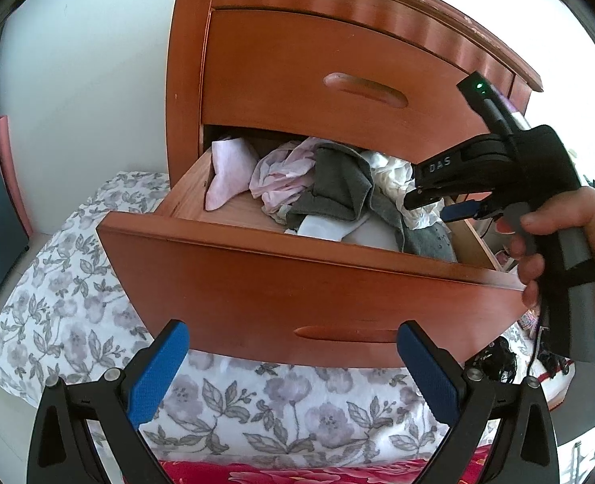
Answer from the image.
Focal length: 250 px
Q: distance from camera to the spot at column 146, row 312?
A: 17.2 cm.
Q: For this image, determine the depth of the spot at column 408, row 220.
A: 24.7 cm.
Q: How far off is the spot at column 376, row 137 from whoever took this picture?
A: 27.1 cm.
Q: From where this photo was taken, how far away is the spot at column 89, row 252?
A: 40.2 cm.
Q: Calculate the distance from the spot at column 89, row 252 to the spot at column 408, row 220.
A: 60.2 cm.
